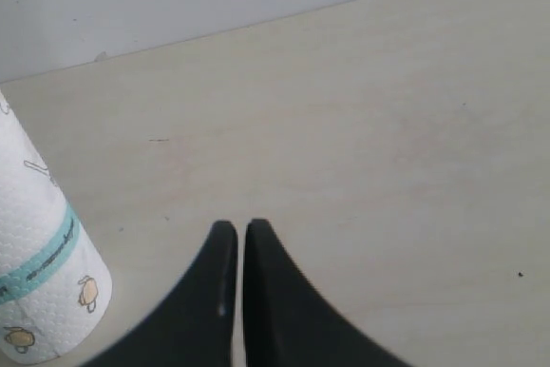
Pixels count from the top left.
**Question:** Does the roll seen at (9, 262) sit on the left-hand side of the gripper in this picture?
**Answer:** Yes.

**Question:** Along the approach axis only, how far from the fingertips to the roll seen at (9, 262)?
**Answer:** 122 mm.

**Question:** How far above or below the gripper's pointing line does the roll seen at (9, 262) sit in the in-hand camera?
**Answer:** 91 mm down.

